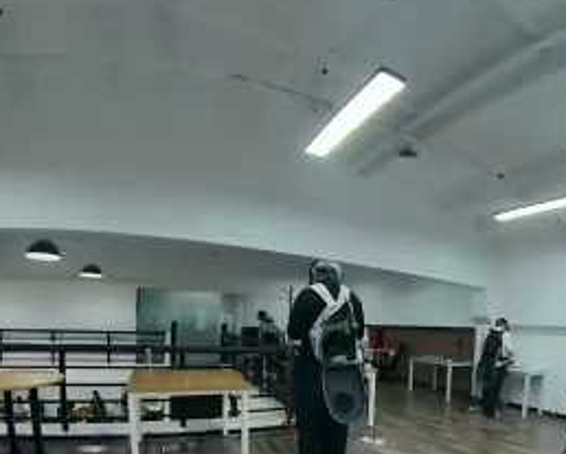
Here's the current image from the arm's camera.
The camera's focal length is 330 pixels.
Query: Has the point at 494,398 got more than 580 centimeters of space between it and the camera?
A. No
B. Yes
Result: A
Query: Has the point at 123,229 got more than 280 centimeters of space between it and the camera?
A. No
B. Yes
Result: B
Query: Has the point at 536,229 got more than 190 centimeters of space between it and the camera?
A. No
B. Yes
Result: B
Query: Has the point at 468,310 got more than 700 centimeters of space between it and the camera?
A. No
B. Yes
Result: A
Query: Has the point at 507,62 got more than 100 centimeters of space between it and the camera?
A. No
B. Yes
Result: B
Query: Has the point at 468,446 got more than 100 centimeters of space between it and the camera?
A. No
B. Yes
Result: B
